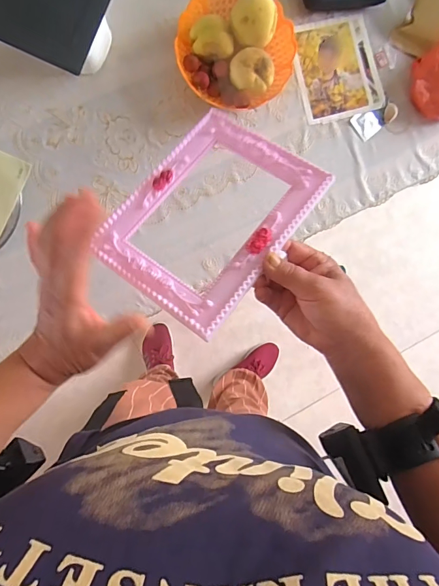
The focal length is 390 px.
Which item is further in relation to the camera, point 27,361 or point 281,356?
point 281,356

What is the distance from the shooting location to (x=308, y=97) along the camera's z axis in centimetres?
73.6

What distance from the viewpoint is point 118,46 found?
0.699 m

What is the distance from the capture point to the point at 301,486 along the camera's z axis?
0.721 ft

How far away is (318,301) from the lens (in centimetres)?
34.5

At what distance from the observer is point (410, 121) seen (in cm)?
75.9

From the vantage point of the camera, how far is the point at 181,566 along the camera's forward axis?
0.556ft

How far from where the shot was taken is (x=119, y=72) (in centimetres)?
69.8

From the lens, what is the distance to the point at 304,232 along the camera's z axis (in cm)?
73.4

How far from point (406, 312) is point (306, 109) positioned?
33.56 inches

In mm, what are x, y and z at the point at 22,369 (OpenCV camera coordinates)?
(-168, 65, 333)

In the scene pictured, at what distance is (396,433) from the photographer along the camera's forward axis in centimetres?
32.7

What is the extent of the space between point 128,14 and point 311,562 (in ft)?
2.701

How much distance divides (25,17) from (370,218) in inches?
41.82

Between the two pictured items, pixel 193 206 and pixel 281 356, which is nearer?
pixel 193 206

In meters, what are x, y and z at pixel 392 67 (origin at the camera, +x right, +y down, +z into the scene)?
(0.334, -0.434, 0.754)

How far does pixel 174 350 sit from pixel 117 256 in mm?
876

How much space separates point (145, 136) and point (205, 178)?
128mm

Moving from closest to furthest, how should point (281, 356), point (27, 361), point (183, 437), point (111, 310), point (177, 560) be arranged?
point (177, 560)
point (183, 437)
point (27, 361)
point (111, 310)
point (281, 356)

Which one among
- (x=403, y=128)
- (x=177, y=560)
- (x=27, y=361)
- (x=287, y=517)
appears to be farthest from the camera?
(x=403, y=128)

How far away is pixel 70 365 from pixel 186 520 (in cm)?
18.2

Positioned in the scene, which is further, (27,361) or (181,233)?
(181,233)

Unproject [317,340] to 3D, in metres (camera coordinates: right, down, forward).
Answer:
(0.095, 0.046, 0.376)
